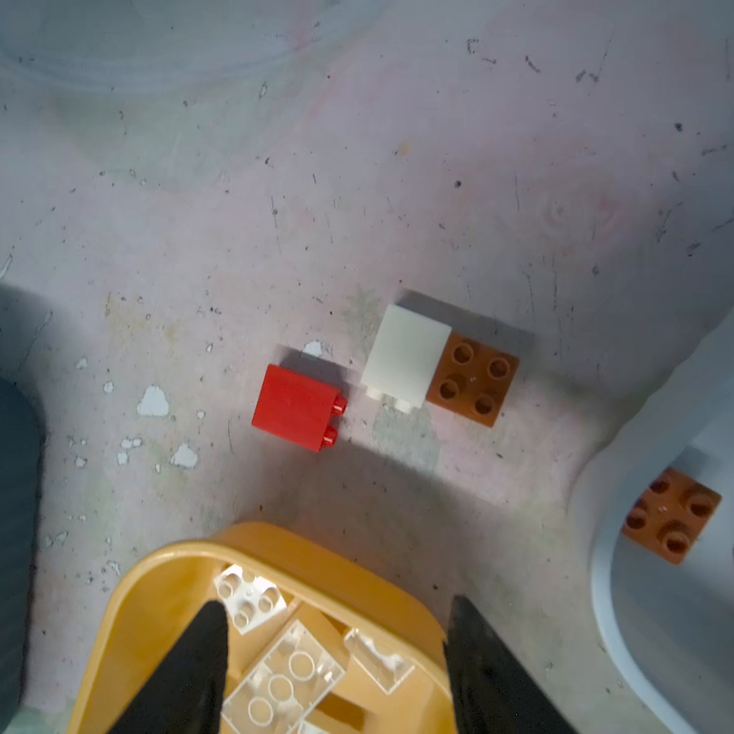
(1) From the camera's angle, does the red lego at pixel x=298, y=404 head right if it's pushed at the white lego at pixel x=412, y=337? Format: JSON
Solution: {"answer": "yes"}
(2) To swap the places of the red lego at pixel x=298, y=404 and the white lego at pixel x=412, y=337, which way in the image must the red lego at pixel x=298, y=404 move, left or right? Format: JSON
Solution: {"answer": "right"}
